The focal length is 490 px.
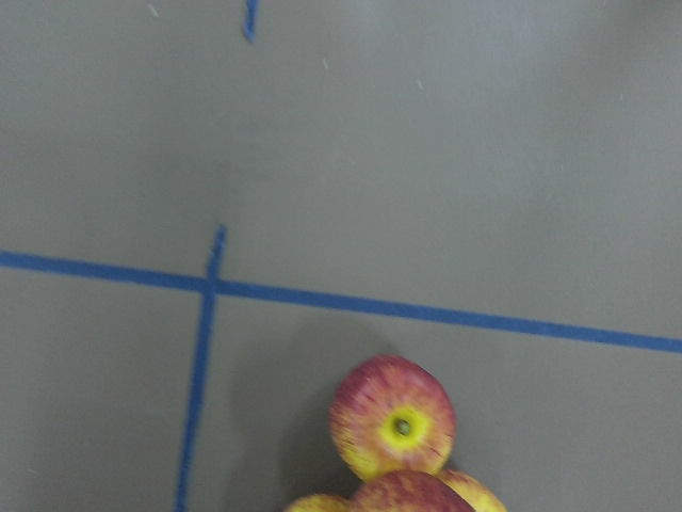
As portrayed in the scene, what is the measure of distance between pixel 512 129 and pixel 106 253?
0.956 ft

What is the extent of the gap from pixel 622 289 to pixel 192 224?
0.992 ft

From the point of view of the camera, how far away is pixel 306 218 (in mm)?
330

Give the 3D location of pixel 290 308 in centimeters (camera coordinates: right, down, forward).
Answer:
(-3.3, 3.3, 32.0)

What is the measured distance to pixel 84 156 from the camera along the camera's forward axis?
0.324 metres

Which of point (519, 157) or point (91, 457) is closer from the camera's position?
point (91, 457)

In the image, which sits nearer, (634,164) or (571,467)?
(571,467)

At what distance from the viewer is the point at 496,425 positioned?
327mm

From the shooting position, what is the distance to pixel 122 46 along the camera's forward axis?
0.334m

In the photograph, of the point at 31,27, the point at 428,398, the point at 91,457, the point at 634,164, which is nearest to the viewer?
the point at 428,398

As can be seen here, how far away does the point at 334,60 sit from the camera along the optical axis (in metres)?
0.347

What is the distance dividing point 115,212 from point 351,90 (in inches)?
7.04

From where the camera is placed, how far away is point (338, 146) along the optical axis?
34.0 cm

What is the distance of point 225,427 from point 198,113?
206 millimetres

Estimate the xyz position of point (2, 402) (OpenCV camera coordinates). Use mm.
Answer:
(-207, 88, 301)

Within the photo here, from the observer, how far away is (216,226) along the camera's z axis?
0.325 meters

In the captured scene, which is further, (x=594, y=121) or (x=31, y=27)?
(x=594, y=121)

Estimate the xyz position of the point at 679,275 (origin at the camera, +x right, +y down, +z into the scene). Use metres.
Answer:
(0.246, 0.013, 0.358)

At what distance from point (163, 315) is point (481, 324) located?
0.685 ft

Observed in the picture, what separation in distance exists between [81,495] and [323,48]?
1.080 feet

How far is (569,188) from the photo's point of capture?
1.167 feet

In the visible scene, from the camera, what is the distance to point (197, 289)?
317 mm

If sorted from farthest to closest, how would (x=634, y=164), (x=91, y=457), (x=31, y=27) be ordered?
(x=634, y=164) > (x=31, y=27) > (x=91, y=457)
